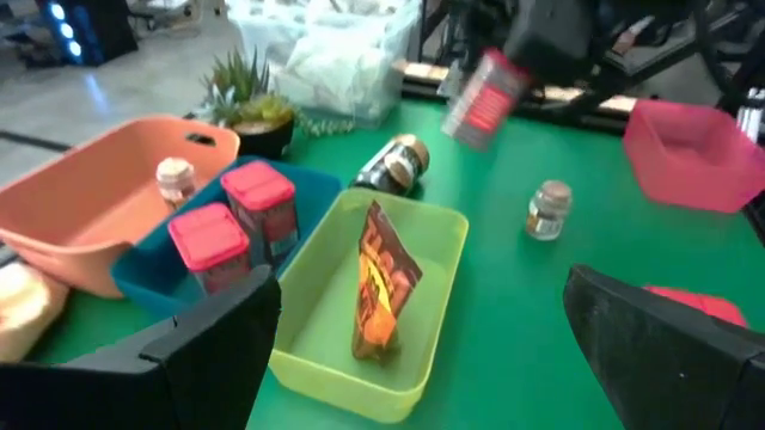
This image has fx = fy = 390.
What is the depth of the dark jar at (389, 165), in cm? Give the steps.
Real size: about 5.7 cm
Edge pixels: (375, 155), (414, 184)
Apparent size = sqrt((414 - 375)^2 + (184 - 155)^2) = 49 px
Depth = focal length * real size / apparent size = 390 * 5.7 / 49 = 45.4 cm
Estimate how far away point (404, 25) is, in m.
0.56
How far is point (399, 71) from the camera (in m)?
0.64
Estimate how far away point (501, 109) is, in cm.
33.7
